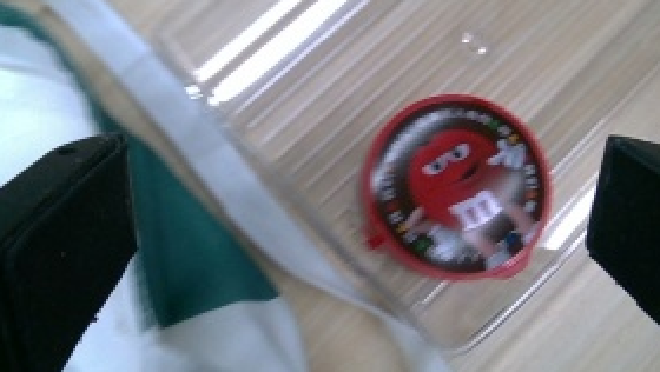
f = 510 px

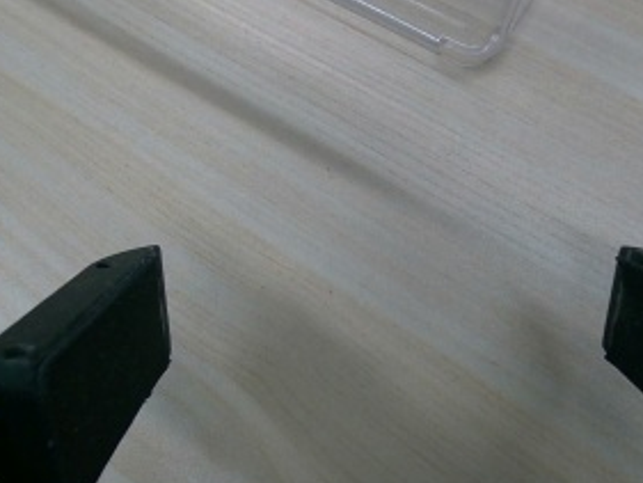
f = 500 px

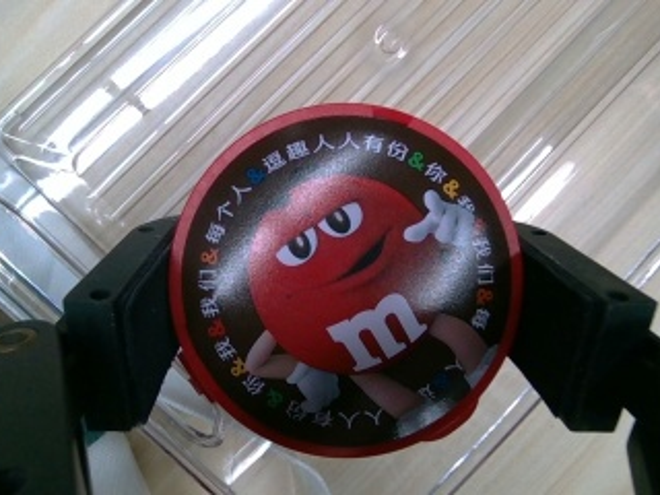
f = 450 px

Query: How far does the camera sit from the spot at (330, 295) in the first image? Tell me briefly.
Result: Depth: 25 centimetres.
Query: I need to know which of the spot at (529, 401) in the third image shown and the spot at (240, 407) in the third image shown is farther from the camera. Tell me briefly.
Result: The spot at (529, 401) in the third image shown is further away.
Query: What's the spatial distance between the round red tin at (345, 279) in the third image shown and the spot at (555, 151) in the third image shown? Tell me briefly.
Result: approx 14 centimetres
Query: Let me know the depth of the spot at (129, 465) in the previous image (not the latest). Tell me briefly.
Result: 12 centimetres from the camera.
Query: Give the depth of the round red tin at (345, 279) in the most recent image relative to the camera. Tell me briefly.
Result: Approximately 8 centimetres.
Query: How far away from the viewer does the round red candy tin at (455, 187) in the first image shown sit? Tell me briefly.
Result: It's 17 centimetres away.
